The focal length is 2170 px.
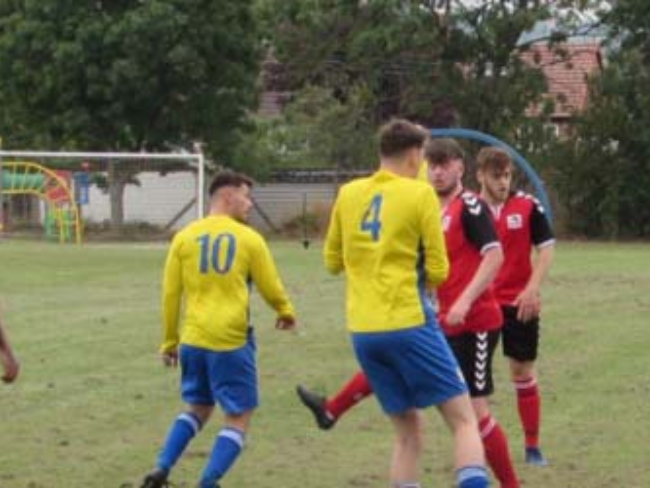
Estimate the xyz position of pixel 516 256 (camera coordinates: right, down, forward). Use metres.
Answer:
(0.85, 0.06, 9.68)

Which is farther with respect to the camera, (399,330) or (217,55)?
(217,55)

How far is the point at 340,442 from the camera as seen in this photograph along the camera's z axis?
1053 centimetres

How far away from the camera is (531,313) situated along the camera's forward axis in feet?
31.2

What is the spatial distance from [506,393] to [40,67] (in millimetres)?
29917

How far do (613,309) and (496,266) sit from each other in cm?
1179

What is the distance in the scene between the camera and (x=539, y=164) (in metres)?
42.7

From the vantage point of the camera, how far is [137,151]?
42.4m

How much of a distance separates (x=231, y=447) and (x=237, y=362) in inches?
13.5

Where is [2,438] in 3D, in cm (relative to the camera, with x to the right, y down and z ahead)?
(-156, 95, 1080)

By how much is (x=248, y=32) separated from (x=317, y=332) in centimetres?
2494

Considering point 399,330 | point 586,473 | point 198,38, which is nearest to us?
point 399,330

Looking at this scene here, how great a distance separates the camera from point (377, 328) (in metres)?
7.59

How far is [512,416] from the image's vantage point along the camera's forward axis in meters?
11.4

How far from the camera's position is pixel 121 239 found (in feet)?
126

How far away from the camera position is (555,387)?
12.9m

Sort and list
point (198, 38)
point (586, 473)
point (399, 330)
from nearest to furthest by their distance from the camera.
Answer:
point (399, 330) < point (586, 473) < point (198, 38)

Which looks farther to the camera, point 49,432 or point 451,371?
point 49,432

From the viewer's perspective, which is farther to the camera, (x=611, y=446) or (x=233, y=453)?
(x=611, y=446)

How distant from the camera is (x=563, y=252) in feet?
114

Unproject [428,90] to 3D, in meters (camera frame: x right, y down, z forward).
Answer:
(2.04, -3.04, 43.06)

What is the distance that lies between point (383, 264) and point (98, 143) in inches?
1373

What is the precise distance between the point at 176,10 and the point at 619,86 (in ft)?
27.4
